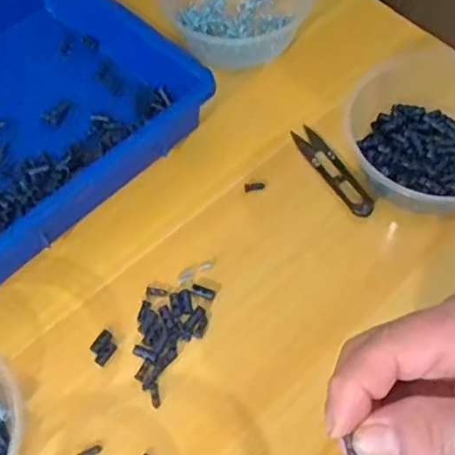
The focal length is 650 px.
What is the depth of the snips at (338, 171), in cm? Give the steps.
Endpoints: (293, 131), (367, 217)
Real size: about 9.4 cm
Size in the image = sqrt((367 - 293)^2 + (217 - 131)^2) = 113 px
Depth = focal length * real size / size in the image = 650 * 9.4 / 113 = 54.1 cm
